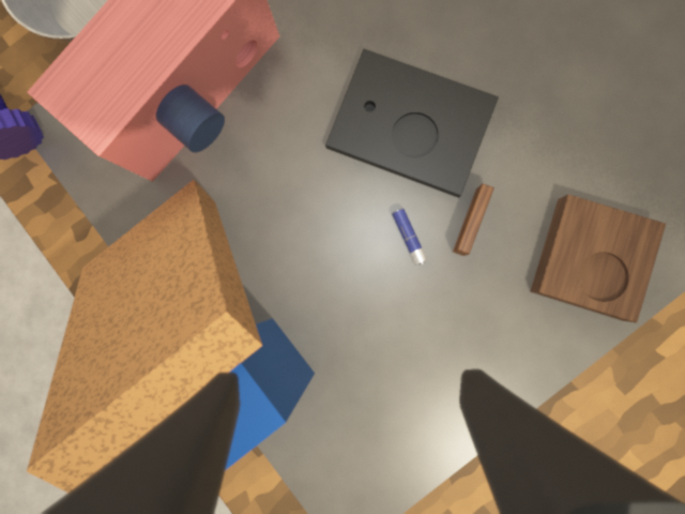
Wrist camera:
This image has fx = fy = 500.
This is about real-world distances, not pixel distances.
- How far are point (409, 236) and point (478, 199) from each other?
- 5.7 cm
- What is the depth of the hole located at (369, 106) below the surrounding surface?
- 0.8 cm
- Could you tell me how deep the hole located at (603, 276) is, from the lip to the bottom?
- 0.5 cm
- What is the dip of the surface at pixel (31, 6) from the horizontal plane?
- 61 deg
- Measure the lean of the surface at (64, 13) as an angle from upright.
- 90 deg
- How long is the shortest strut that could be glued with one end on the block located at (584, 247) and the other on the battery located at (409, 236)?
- 8.2 cm
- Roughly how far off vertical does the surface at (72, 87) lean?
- 90 deg
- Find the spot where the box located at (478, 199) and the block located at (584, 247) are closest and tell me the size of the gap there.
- 5.3 cm
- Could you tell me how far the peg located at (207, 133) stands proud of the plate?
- 3.1 cm
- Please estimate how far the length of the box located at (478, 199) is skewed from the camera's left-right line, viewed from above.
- 69 deg
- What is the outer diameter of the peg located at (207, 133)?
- 3.4 cm
